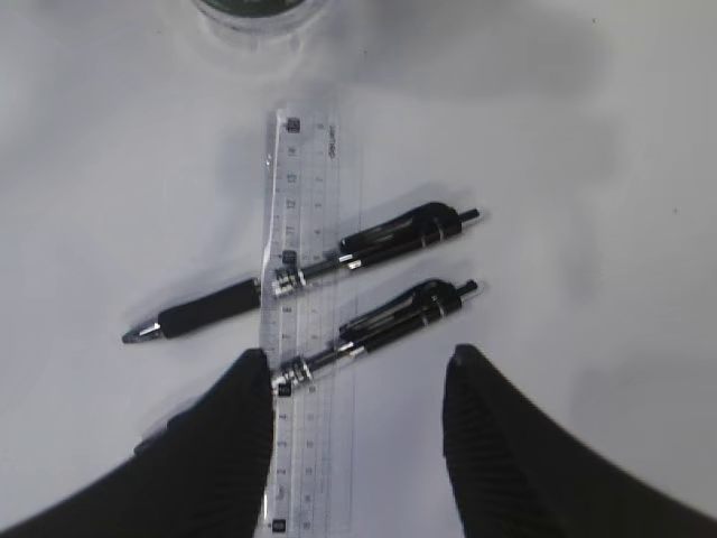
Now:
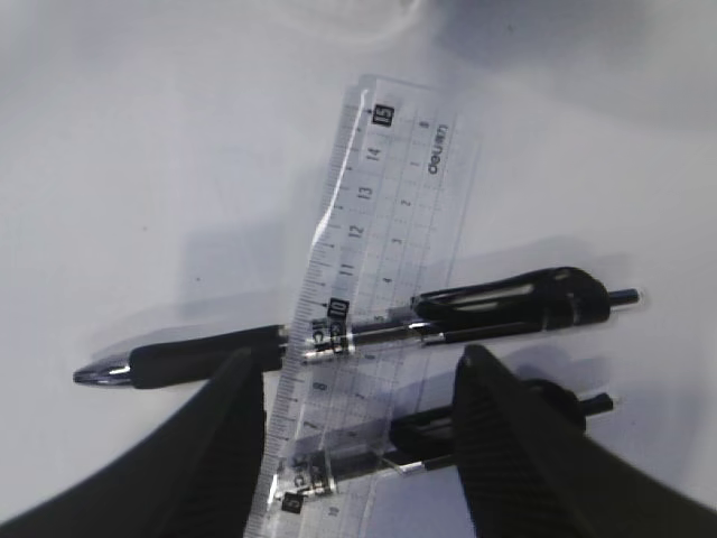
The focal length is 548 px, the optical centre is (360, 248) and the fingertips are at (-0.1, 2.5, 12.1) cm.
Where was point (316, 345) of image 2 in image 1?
[280, 284]
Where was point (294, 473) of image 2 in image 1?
[281, 371]
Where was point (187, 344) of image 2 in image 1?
[195, 302]
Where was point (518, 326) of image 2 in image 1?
[407, 246]
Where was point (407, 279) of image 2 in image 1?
[330, 229]
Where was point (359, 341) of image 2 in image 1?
[307, 276]
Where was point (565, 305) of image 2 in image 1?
[433, 226]
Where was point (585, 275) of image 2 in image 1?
[443, 205]
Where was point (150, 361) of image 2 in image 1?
[172, 317]
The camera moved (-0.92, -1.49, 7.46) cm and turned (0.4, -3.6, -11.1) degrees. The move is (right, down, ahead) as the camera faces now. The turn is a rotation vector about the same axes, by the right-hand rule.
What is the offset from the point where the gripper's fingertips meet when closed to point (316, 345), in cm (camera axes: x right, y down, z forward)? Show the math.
Match in image 1: (280, 284)
Lens distortion: small
Without the rotation = (280, 284) rotated by (-0.4, 3.6, 11.1) degrees = (309, 275)
Shift in y = 275 - 345 = -70 px
Pixels from centre = 275 - 248 = 27 px
Depth = (focal length * move down - pixels from centre * move ahead) / shift = (548 * (-1.49) - 27 * 7.46) / (-70) = (-816.52 - 201.42) / (-70) = -1017.94 / (-70) = 14.5 cm
Right of the camera = (x - centre x) * depth / focal length = (316 - 360) * 14.5 / 548 = -1.2 cm
Down from the camera = (y - centre y) * depth / focal length = (345 - 248) * 14.5 / 548 = 2.6 cm
Offset = (right, down, depth) - fingertips = (-1.2, 2.6, 14.5) - (-0.1, 2.5, 12.1) = (-1.1, 0.1, 2.4) cm
Is that point where the fingertips would close? no
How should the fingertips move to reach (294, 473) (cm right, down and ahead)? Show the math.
Match in image 1: (281, 371)
Lens distortion: small
Without the rotation = (281, 371) rotated by (-0.4, 3.6, 11.1) degrees = (293, 360)
Shift in y = 360 - 473 = -113 px
Pixels from centre = 360 - 248 = 112 px
Depth = (focal length * move down - pixels from centre * move ahead) / shift = (548 * (-1.49) - 112 * 7.46) / (-113) = (-816.52 - 835.52) / (-113) = -1652.04 / (-113) = 14.6 cm
Right of the camera = (x - centre x) * depth / focal length = (294 - 360) * 14.6 / 548 = -1.8 cm
Down from the camera = (y - centre y) * depth / focal length = (473 - 248) * 14.6 / 548 = 6.0 cm
Offset = (right, down, depth) - fingertips = (-1.8, 6.0, 14.6) - (-0.1, 2.5, 12.1) = (-1.7, 3.5, 2.5) cm
Is that point where the fingertips would close? no
